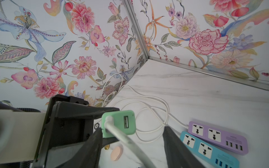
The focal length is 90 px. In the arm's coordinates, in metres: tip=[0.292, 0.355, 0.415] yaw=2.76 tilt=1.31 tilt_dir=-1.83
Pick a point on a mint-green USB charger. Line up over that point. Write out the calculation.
Mint-green USB charger: at (122, 123)
Where the gripper would land: (132, 134)
Offset right in the image ≈ -0.010 m
Offset up in the image ≈ 0.010 m
Image right, in the arm's axes = (cos(yaw), sin(yaw)) = (cos(2.76), sin(2.76)) = (-0.928, 0.372)
Image up, in the arm's axes = (-sin(yaw), cos(yaw)) = (-0.372, -0.928)
Move = offset right × image right + offset up × image up = -0.010 × (-0.928, 0.372) + 0.010 × (-0.372, -0.928) = (0.006, -0.013) m
Goal = tip + move = (0.292, 0.355) + (0.006, -0.013) = (0.298, 0.342) m
Length of the move = √(0.006² + (-0.013)²) = 0.014 m
Lined up before the move (within 0.02 m)? 0.014 < 0.02, so yes
